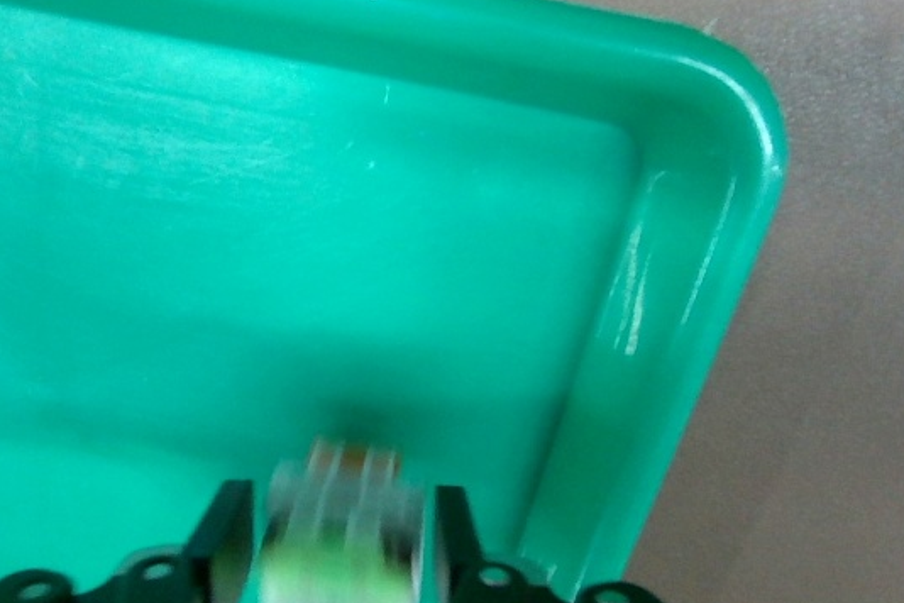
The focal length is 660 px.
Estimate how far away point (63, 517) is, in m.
0.213
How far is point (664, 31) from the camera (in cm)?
12.2
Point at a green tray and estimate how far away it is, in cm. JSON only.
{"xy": [259, 222], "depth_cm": 16.9}
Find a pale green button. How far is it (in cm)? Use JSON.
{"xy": [337, 571], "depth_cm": 13.8}
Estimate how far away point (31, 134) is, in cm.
16.6
